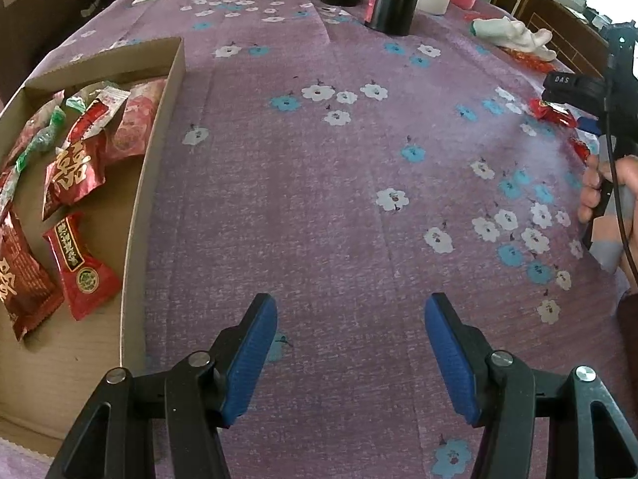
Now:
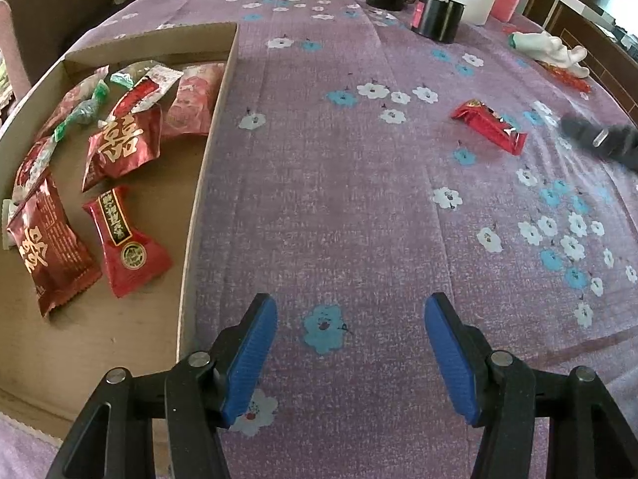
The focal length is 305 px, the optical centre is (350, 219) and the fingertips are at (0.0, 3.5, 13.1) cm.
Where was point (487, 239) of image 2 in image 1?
[435, 239]
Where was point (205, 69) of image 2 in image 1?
[150, 87]
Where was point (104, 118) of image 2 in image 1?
[61, 144]
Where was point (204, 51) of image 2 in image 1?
[152, 67]
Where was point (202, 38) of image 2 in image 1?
[148, 55]
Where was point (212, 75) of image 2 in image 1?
[157, 93]
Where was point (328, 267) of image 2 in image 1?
[266, 280]
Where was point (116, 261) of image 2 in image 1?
[73, 286]
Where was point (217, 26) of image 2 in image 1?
[161, 42]
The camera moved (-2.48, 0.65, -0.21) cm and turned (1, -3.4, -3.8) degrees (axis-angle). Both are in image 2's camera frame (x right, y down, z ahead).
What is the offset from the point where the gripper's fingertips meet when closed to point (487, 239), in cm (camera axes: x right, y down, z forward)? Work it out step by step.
In image 1: (435, 239)
Lens distortion: too large to triangulate
Depth by eye ≈ 17.7 cm
Right of the camera ≈ 8.6 cm
Down from the camera ≈ 1.2 cm
From the fingertips = (right, down, depth) - fingertips = (8.6, 1.2, 17.7) - (0.0, 3.5, 13.1) = (8.6, -2.3, 4.6) cm
Between the fingers? no
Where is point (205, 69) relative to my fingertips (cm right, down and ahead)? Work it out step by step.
In image 1: (150, 87)
Lens distortion: too large to triangulate
Depth by eye ≈ 19.7 cm
Right of the camera ≈ -11.2 cm
Down from the camera ≈ -11.7 cm
From the fingertips = (right, down, depth) - fingertips = (-11.2, -11.7, 19.7) - (0.0, 3.5, 13.1) = (-11.2, -15.2, 6.6) cm
Between the fingers? no
